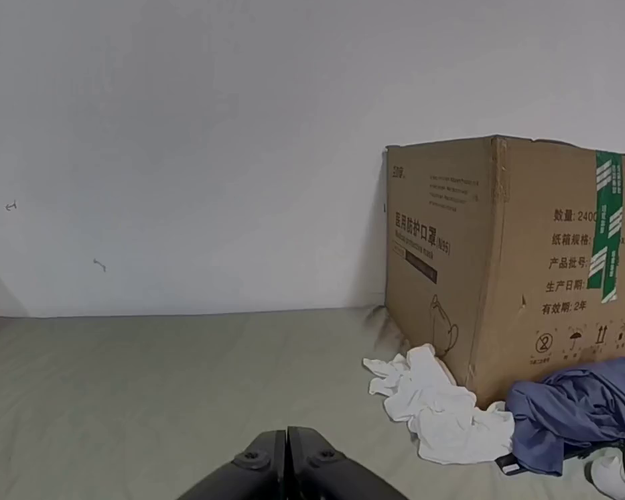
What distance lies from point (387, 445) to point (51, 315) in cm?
119.0

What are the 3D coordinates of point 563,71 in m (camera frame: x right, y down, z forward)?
(0.909, -0.651, 1.096)

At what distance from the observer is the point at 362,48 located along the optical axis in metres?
1.039

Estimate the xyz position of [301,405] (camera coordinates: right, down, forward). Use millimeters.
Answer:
(-18, 293, 682)

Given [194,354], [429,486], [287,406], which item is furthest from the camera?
[194,354]

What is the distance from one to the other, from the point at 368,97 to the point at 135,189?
2.469 ft

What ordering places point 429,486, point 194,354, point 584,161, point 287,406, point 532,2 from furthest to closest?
point 532,2 → point 194,354 → point 287,406 → point 584,161 → point 429,486

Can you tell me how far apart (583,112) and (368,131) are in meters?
0.864

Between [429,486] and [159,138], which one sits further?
[159,138]

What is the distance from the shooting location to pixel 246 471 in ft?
0.253

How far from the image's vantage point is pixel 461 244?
2.181 ft

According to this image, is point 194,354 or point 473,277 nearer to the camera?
point 473,277

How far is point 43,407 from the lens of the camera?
1.986ft

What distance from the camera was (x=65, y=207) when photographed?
1052 mm

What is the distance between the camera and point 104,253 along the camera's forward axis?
3.595 feet

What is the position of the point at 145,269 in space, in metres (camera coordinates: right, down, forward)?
(-0.523, 0.059, 1.120)

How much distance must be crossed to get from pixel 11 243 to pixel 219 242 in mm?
763

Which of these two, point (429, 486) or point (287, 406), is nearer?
point (429, 486)

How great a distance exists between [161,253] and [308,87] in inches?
26.37

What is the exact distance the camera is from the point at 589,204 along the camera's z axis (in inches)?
21.73

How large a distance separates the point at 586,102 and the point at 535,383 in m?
1.168

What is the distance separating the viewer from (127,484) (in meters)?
0.451

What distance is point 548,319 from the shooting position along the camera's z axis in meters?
0.591
